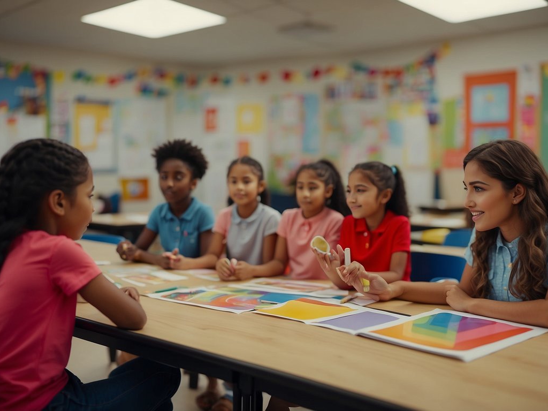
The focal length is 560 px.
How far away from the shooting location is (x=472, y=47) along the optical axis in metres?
5.33

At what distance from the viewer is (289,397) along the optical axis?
3.79ft

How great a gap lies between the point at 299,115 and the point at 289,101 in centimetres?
22

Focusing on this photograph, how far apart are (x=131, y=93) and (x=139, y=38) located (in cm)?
132

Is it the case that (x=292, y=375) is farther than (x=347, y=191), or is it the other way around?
(x=347, y=191)

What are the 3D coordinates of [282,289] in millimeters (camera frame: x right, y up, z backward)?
(31, -292, -1953)

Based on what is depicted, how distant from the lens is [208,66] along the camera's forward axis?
7.20 metres

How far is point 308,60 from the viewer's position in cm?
647

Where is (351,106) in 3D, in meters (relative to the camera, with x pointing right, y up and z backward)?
(0.85, 1.09, -6.17)

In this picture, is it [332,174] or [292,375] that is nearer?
[292,375]

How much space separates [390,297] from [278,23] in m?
3.65

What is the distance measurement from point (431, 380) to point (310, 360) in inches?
9.9

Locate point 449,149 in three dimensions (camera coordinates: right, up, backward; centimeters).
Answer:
(172, 55, -554)

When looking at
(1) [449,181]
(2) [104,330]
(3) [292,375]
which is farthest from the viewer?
(1) [449,181]

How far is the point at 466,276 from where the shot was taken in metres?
1.71

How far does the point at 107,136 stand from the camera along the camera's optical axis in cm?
662

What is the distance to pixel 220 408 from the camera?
7.95ft

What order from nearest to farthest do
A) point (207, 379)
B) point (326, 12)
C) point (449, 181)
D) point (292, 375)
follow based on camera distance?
point (292, 375)
point (207, 379)
point (326, 12)
point (449, 181)

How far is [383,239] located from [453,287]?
46cm

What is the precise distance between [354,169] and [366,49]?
408 centimetres

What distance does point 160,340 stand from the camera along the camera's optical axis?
52.9 inches

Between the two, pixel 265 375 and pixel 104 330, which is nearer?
pixel 265 375

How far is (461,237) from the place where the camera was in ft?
10.6
